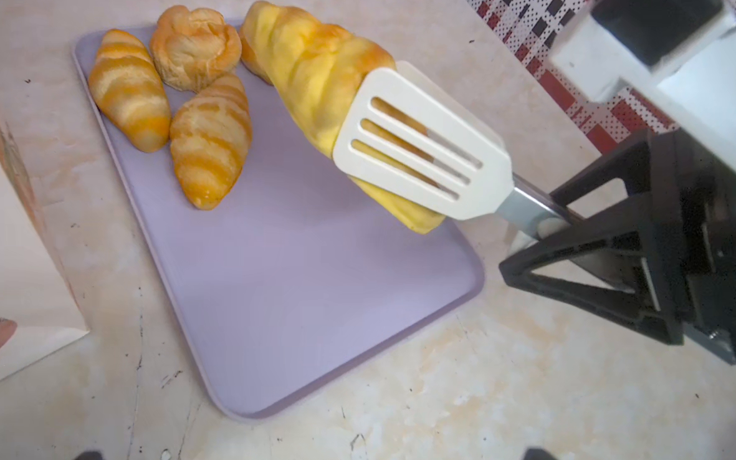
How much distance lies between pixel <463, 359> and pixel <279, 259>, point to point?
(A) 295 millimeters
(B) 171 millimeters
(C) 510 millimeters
B

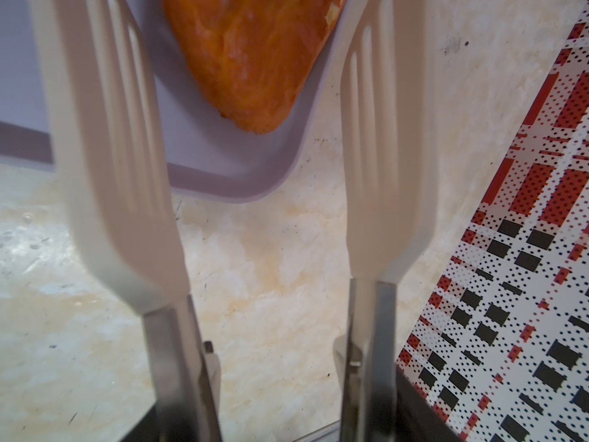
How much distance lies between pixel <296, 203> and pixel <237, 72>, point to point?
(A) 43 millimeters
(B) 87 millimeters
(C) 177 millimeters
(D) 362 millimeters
B

